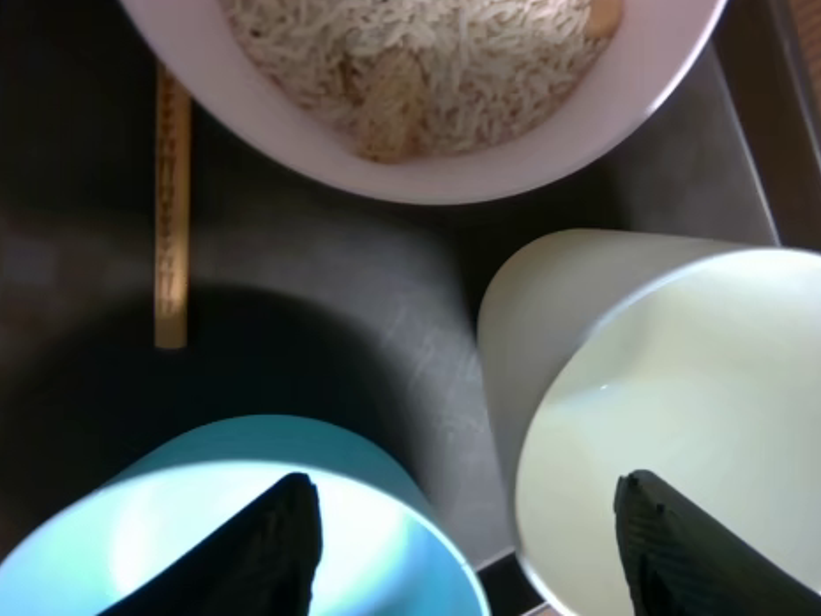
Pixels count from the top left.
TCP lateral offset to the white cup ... right: 65 millimeters
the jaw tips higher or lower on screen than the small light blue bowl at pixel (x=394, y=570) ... higher
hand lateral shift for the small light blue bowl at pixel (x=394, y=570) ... left: 21 millimeters
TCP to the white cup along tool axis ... 55 millimeters
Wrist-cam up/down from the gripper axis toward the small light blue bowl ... down
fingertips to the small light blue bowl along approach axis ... 54 millimeters
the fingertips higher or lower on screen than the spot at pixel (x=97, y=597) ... higher
